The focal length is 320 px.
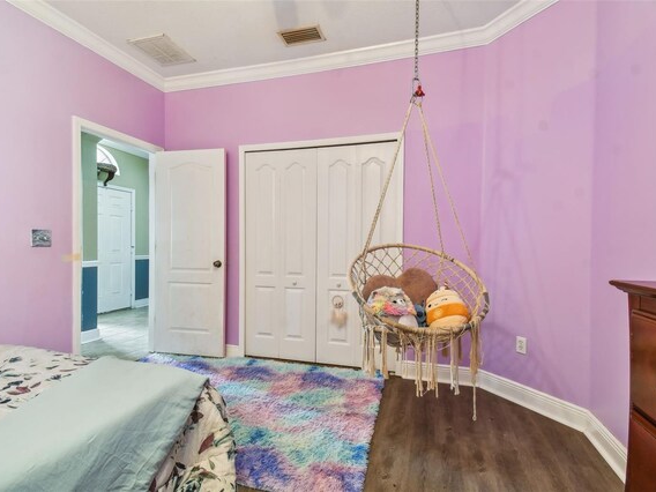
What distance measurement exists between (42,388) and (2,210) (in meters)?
1.48

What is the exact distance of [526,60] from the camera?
2.12 metres

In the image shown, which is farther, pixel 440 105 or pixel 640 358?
pixel 440 105

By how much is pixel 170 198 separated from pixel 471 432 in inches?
124

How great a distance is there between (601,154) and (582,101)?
0.36 metres

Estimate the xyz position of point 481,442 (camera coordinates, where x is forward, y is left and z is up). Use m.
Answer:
(1.72, -0.85, -1.09)

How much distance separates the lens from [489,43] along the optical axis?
7.77 feet

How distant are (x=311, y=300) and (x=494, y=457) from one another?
1.75 meters

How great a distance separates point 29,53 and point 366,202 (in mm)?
2545

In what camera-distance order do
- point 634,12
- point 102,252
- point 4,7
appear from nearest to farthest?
point 634,12, point 4,7, point 102,252

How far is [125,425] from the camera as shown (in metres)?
0.95

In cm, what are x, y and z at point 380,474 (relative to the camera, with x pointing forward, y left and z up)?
(151, -26, -109)

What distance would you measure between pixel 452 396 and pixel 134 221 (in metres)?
5.70

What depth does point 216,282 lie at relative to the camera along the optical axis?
3073mm

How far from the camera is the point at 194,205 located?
3.11 metres

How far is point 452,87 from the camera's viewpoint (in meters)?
2.49

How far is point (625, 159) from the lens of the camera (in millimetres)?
1508

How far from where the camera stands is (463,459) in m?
1.60

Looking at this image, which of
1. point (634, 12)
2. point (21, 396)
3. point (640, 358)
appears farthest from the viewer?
point (634, 12)

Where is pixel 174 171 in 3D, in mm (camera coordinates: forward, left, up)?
(3168, 1496, 735)

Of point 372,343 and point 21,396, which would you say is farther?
point 372,343

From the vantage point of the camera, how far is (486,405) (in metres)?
2.11

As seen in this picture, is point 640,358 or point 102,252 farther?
point 102,252
